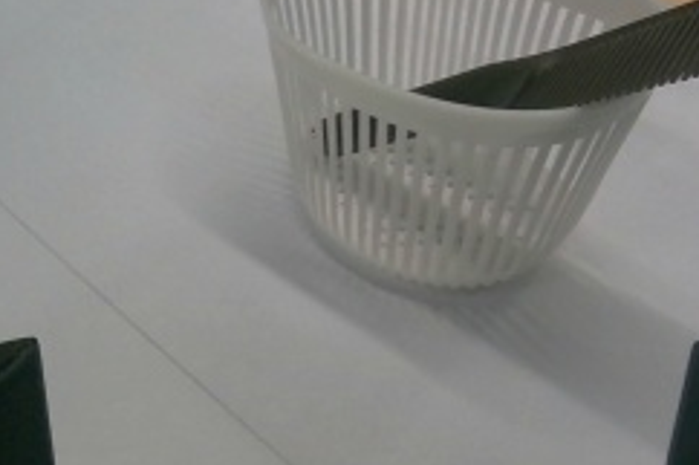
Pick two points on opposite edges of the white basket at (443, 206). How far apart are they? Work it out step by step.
Actual span ≈ 11.7 cm
Edge pixels: (287, 135), (625, 135)
Span in the image = 625 - 287 = 338 px
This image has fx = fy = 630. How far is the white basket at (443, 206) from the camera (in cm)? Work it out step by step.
Depth = focal length * actual span / span in the image = 630 * 11.7 / 338 = 21.8 cm
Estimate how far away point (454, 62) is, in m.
0.270
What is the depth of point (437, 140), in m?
0.190
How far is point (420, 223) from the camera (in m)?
0.226
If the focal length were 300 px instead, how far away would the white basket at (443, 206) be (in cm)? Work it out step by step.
Depth = focal length * actual span / span in the image = 300 * 11.7 / 338 = 10.4 cm
